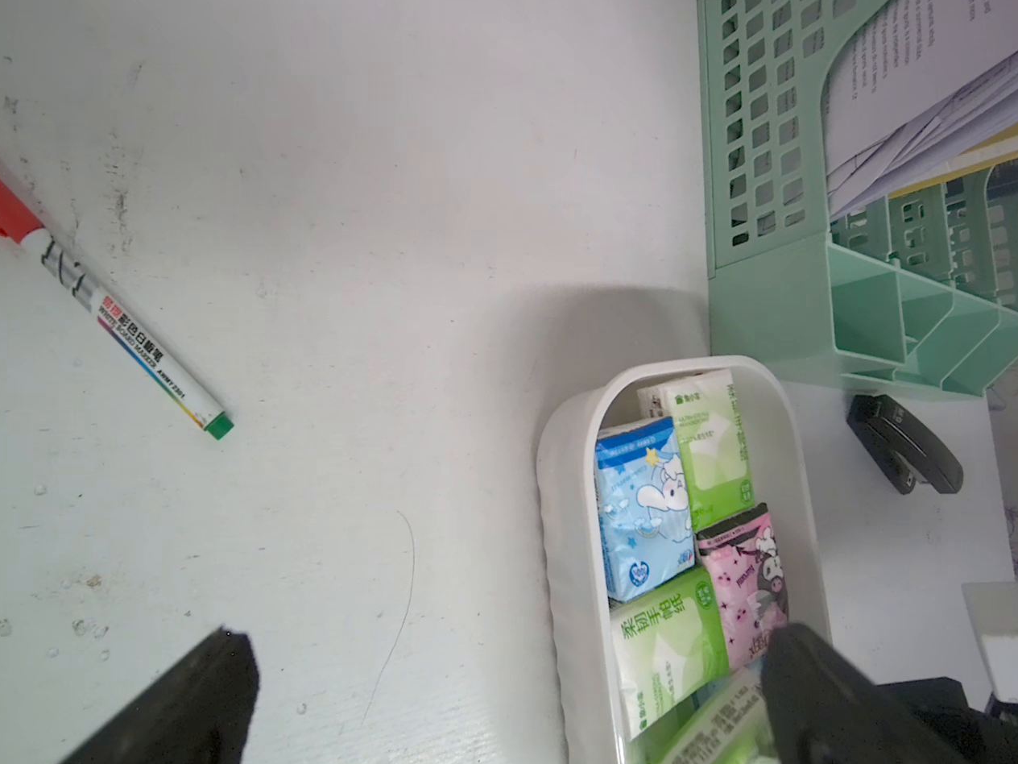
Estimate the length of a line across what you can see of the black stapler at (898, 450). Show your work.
Physical size ≈ 5.1 cm
Edges: (879, 467), (926, 426)
Size in the image = √((926 - 879)² + (467 - 426)²) = 62 px
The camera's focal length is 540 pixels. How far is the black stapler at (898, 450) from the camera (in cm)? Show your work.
Distance from the camera = focal length × physical size / size in the image = 540 × 5.1 / 62 = 44.4 cm
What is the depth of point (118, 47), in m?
0.238
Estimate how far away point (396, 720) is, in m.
0.257
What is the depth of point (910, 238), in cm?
44.3
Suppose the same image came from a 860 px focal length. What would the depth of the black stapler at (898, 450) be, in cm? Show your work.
Distance from the camera = focal length × physical size / size in the image = 860 × 5.1 / 62 = 70.7 cm
